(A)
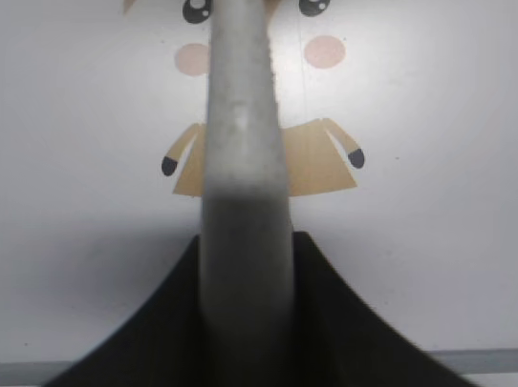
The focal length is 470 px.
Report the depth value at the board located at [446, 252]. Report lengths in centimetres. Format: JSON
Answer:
{"answer_cm": 15.7}
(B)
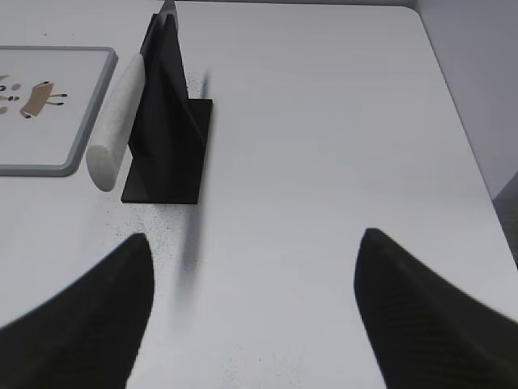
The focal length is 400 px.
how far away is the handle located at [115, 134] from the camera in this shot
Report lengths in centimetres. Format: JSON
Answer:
{"answer_cm": 27.1}
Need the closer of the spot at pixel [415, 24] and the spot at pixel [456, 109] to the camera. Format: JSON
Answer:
{"answer": "spot at pixel [456, 109]"}
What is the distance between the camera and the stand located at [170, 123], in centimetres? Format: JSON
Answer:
{"answer_cm": 40.8}
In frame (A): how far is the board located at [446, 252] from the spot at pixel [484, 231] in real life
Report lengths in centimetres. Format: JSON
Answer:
{"answer_cm": 1.4}
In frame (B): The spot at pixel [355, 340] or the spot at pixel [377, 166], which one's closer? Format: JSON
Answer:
{"answer": "spot at pixel [355, 340]"}
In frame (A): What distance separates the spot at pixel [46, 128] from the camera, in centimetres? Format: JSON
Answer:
{"answer_cm": 16.2}
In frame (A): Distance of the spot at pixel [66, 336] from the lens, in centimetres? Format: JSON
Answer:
{"answer_cm": 16.8}
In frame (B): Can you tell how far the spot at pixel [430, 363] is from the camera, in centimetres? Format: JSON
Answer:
{"answer_cm": 7.6}
